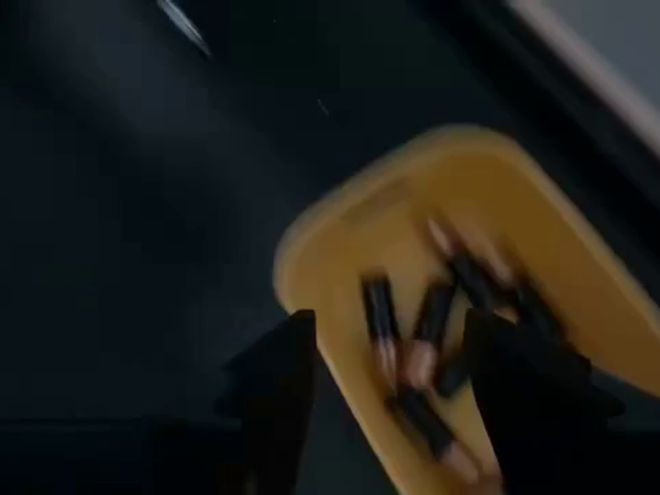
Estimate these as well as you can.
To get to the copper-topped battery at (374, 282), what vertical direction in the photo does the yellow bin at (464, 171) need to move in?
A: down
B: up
A

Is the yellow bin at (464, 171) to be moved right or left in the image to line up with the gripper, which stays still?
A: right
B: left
B

